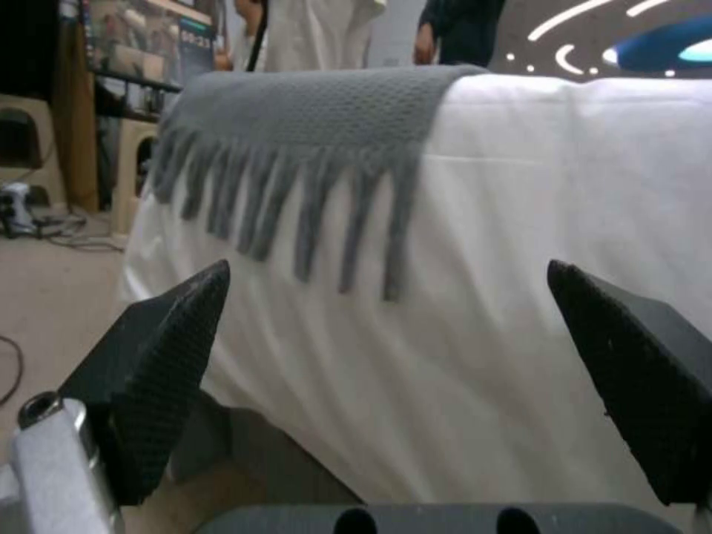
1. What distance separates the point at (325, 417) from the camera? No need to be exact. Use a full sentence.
Relative to the camera, the point at (325, 417) sits at a depth of 31 cm.
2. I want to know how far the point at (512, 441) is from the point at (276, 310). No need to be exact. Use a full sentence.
The straight-line distance between the point at (512, 441) and the point at (276, 310) is 23 cm.
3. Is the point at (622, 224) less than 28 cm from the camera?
Yes
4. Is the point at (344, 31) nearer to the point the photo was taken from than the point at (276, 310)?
No
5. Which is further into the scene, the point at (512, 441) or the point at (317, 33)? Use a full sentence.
Looking at the point at (512, 441) and the point at (317, 33), the one further back is the point at (317, 33).
